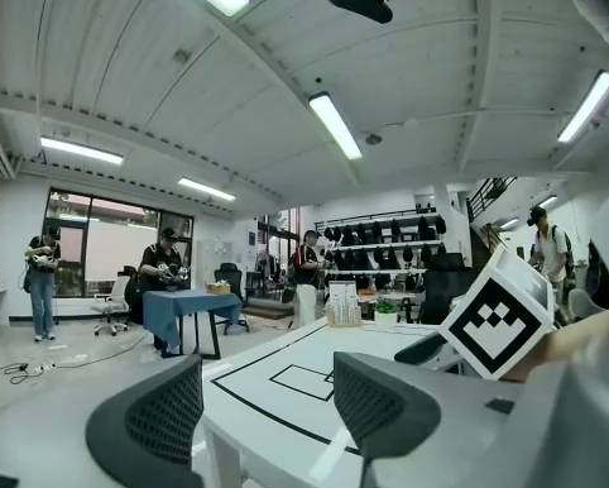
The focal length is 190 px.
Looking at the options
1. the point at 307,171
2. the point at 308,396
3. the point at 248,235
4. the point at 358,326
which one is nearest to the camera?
the point at 308,396

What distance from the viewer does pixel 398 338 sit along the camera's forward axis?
441 mm

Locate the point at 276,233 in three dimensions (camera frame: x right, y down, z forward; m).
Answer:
(-0.805, -0.314, 5.410)

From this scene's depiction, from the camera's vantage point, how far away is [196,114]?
6.325 ft

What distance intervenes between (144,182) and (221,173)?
6.012ft

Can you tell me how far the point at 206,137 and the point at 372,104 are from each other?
223.4 cm

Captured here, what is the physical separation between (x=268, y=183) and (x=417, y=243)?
3.086 metres

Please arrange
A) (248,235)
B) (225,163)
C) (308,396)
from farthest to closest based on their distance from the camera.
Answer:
(248,235), (225,163), (308,396)

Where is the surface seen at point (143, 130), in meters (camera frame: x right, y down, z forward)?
(-2.134, -1.652, 1.895)

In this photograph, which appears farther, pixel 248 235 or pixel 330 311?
pixel 248 235

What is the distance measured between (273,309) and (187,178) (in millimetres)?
3323

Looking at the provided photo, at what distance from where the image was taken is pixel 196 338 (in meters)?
1.935

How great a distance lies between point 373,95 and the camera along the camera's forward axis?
191.3 centimetres

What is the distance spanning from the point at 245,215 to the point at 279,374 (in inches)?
202.39

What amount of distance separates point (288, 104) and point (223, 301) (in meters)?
2.355

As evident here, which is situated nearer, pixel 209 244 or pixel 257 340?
pixel 257 340

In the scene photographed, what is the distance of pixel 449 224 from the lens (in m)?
2.999

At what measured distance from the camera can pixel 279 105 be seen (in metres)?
2.040

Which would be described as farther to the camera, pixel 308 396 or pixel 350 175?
pixel 350 175

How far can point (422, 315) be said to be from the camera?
70.11 inches

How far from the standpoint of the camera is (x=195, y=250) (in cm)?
457.5

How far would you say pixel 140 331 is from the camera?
213.9 cm

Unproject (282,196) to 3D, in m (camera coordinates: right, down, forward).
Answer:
(-0.542, -1.208, 4.780)
